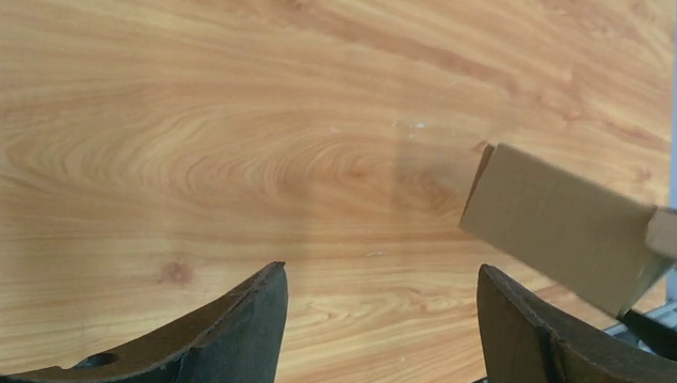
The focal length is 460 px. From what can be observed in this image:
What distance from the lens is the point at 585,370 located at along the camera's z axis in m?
0.066

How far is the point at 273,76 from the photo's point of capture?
0.270 metres

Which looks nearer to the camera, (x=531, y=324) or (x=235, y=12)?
(x=531, y=324)

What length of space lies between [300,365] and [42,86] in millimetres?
193

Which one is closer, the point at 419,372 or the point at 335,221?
the point at 335,221

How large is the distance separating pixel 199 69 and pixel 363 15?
12.0 centimetres

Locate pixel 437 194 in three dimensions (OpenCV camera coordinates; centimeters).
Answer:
(7.7, 0.3, 35.2)

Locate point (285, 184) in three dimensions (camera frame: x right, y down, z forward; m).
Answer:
(-0.030, -0.004, 0.274)

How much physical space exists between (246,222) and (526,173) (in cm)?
15.1

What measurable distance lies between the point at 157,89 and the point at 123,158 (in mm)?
37

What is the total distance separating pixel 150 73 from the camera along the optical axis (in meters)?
0.232

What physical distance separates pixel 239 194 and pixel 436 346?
200mm

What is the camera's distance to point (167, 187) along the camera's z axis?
235 mm

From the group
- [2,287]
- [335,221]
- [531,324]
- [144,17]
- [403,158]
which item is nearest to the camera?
[531,324]

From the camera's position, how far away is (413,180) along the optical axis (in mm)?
336

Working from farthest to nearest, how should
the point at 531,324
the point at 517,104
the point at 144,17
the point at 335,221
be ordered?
the point at 517,104 > the point at 335,221 > the point at 144,17 > the point at 531,324

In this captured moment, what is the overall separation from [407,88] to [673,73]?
0.599 metres

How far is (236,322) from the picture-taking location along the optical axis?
0.096 metres

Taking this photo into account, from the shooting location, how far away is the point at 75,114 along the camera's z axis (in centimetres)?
21.3

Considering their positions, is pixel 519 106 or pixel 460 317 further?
pixel 519 106

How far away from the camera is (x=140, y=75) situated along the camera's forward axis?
0.229m

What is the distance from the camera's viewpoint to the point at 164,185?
0.769ft

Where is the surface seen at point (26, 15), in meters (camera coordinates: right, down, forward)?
(-0.126, -0.071, 0.204)
